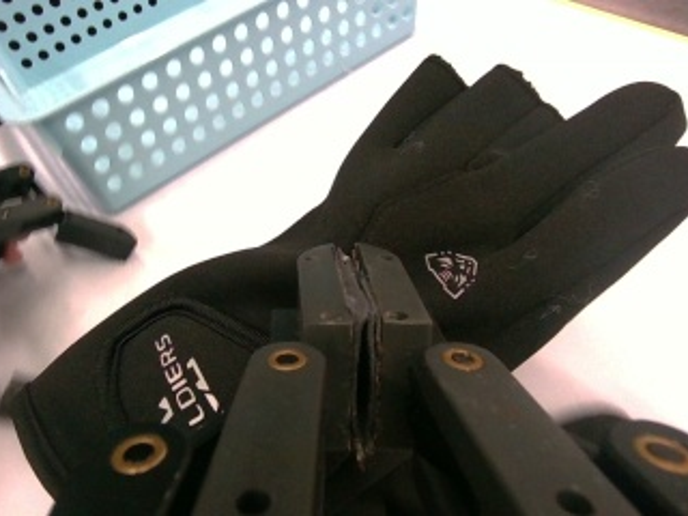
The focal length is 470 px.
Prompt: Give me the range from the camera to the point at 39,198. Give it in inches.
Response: Somewhere near 9.2 inches.

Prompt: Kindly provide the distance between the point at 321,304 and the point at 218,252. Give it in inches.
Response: They're about 7.4 inches apart.

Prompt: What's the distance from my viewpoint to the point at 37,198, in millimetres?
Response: 234 millimetres from the camera.

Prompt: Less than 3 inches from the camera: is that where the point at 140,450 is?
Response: yes

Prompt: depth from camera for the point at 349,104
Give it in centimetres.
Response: Maybe 32.6 centimetres.

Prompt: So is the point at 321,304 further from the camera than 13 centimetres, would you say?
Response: no

